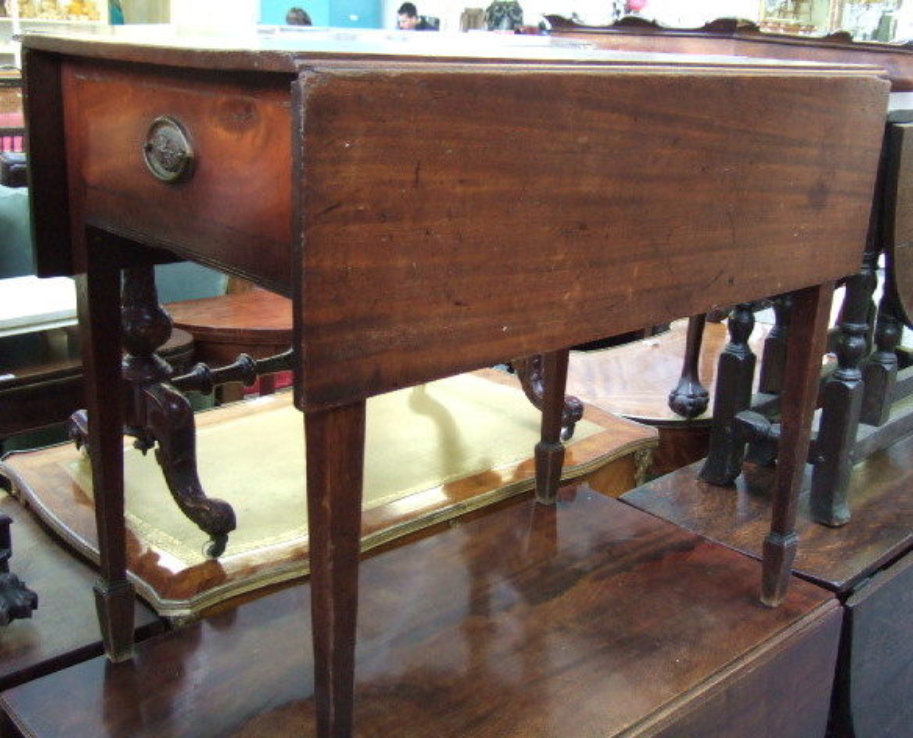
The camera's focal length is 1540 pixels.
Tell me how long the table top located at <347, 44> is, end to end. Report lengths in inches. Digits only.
37.4
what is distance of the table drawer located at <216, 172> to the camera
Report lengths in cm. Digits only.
170.0
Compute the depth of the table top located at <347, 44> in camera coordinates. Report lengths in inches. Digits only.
70.1
